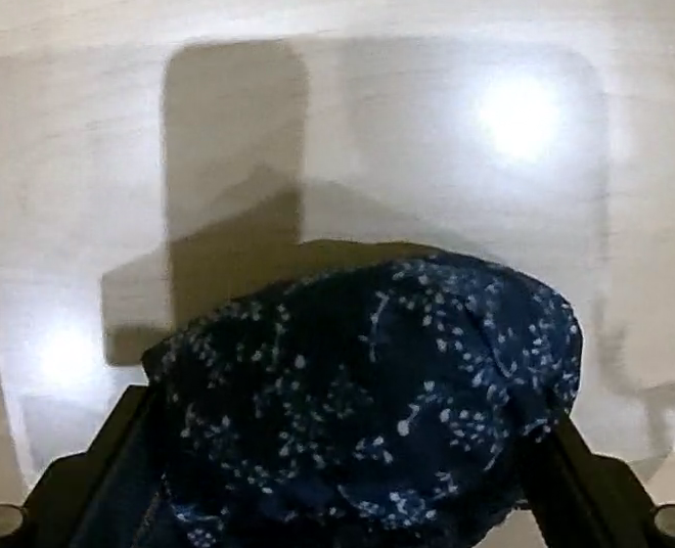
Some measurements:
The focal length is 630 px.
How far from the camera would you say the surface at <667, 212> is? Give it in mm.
The depth is 120 millimetres.
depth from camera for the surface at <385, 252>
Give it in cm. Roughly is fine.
It's roughly 12 centimetres from the lens.
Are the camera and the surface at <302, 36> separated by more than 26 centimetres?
No.
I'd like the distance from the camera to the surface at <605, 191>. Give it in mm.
I'd say 119 millimetres.
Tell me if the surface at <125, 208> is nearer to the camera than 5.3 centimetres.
No.
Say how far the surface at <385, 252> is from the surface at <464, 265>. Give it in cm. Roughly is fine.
Around 2 centimetres, point to point.
